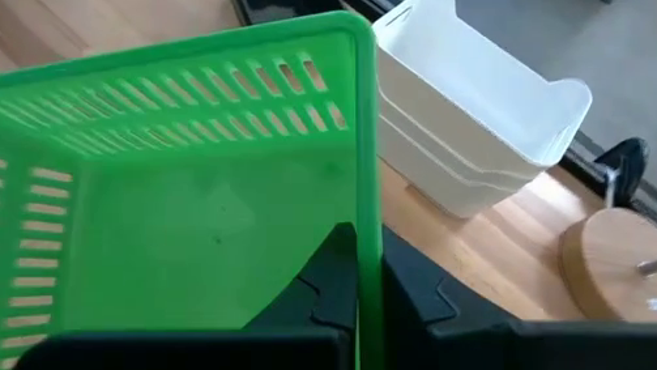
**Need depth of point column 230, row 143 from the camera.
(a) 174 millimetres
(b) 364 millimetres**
a

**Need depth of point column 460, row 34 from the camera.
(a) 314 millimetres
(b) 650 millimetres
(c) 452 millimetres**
c

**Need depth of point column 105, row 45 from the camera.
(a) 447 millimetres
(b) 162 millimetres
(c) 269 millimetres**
a

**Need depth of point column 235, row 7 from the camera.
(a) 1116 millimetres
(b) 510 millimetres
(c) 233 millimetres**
b

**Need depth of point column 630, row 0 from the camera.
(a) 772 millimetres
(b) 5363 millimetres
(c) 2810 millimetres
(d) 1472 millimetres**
c

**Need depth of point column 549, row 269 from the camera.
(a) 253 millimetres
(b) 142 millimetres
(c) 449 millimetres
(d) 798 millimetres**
c

